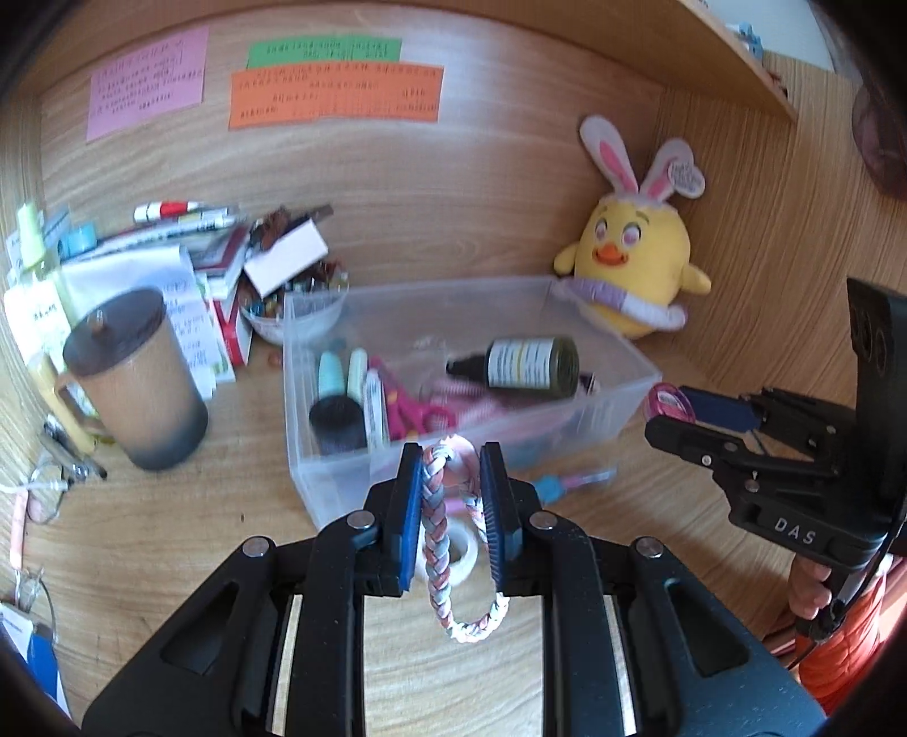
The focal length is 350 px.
I'm about to grab the dark green bottle. How wide is it?
(A) 15 mm
(B) 7 mm
(C) 3 mm
(D) 32 mm
(D)
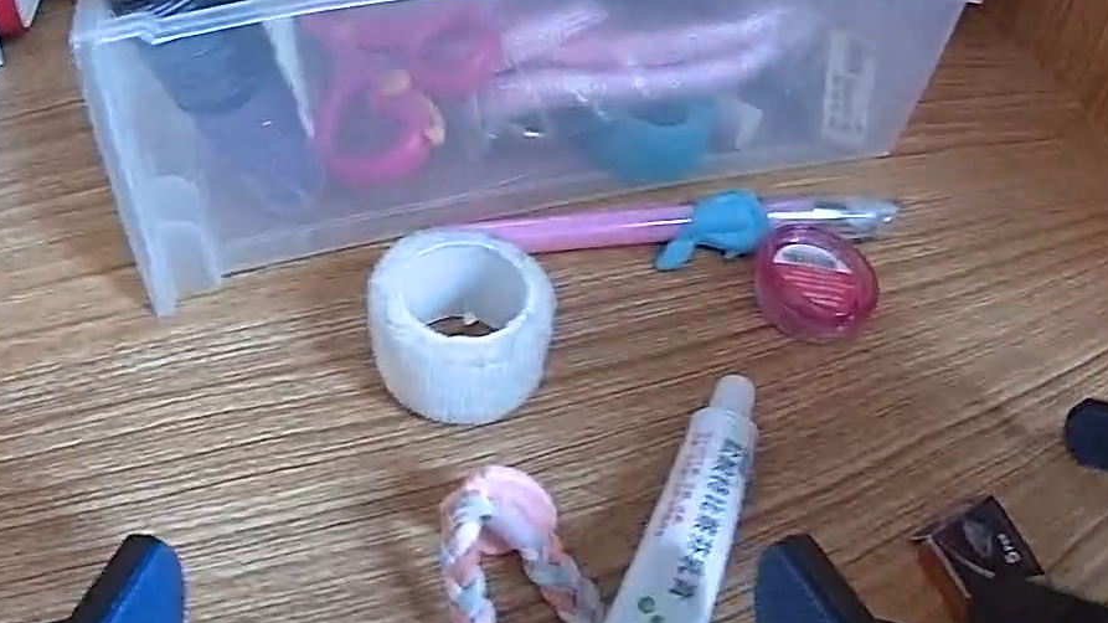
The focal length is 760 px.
I'm about to grab the white tape roll. How wide is it?
(A) 37 mm
(B) 25 mm
(A)
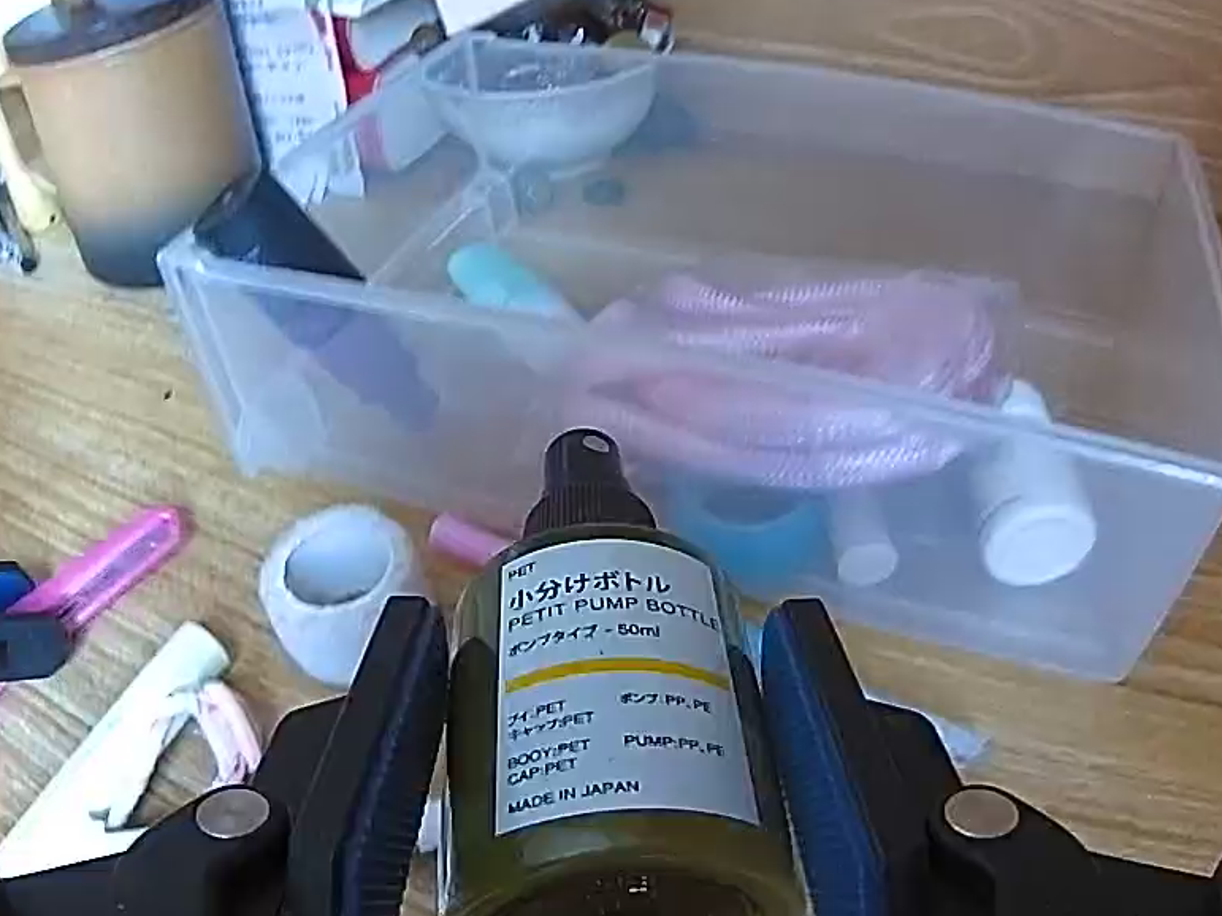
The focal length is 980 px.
I'm about to grab the white label at (618, 706). How wide is it?
25 mm
